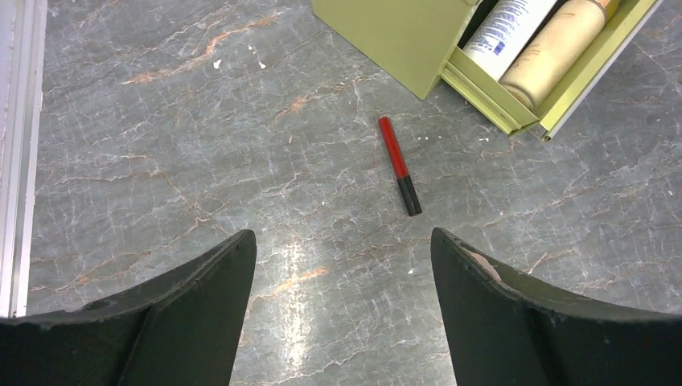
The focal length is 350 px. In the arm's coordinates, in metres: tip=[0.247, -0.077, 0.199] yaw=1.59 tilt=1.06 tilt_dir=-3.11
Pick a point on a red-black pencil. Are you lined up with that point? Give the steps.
Red-black pencil: pixel (399, 166)
Going straight down, the gripper lands at: (346, 247)
Error right in the picture ≈ 0.051 m
Error up in the picture ≈ 0.075 m
Picture right, in the arm's axes = (cos(yaw), sin(yaw)) = (cos(1.59), sin(1.59)) = (-0.019, 1.000)
Picture up, in the arm's axes = (-sin(yaw), cos(yaw)) = (-1.000, -0.019)
Move = error right * picture right + error up * picture up = 0.051 * (-0.019, 1.000) + 0.075 * (-1.000, -0.019) = (-0.076, 0.050) m
New position = tip + move = (0.247, -0.077) + (-0.076, 0.050) = (0.171, -0.027) m
Length of the move = sqrt((-0.076)^2 + 0.050^2) = 0.091 m
Lined up (within 0.02 m)? 0.091 >= 0.02, so no
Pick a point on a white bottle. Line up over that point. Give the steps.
White bottle: pixel (511, 34)
Going straight down, the gripper lands at: (346, 247)
Error right in the picture ≈ 0.144 m
Error up in the picture ≈ 0.179 m
Picture right, in the arm's axes = (cos(yaw), sin(yaw)) = (cos(1.59), sin(1.59)) = (-0.019, 1.000)
Picture up, in the arm's axes = (-sin(yaw), cos(yaw)) = (-1.000, -0.019)
Move = error right * picture right + error up * picture up = 0.144 * (-0.019, 1.000) + 0.179 * (-1.000, -0.019) = (-0.182, 0.141) m
New position = tip + move = (0.247, -0.077) + (-0.182, 0.141) = (0.065, 0.064) m
Length of the move = sqrt((-0.182)^2 + 0.141^2) = 0.230 m
Lined up to begin with (within 0.02 m)? 0.230 >= 0.02, so no
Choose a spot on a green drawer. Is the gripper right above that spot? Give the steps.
Green drawer: pixel (490, 96)
Going straight down, the gripper lands at: (346, 247)
Error right in the picture ≈ 0.129 m
Error up in the picture ≈ 0.130 m
Picture right, in the arm's axes = (cos(yaw), sin(yaw)) = (cos(1.59), sin(1.59)) = (-0.019, 1.000)
Picture up, in the arm's axes = (-sin(yaw), cos(yaw)) = (-1.000, -0.019)
Move = error right * picture right + error up * picture up = 0.129 * (-0.019, 1.000) + 0.130 * (-1.000, -0.019) = (-0.132, 0.127) m
New position = tip + move = (0.247, -0.077) + (-0.132, 0.127) = (0.115, 0.050) m
Length of the move = sqrt((-0.132)^2 + 0.127^2) = 0.183 m
Lined up (within 0.02 m)? 0.183 >= 0.02, so no
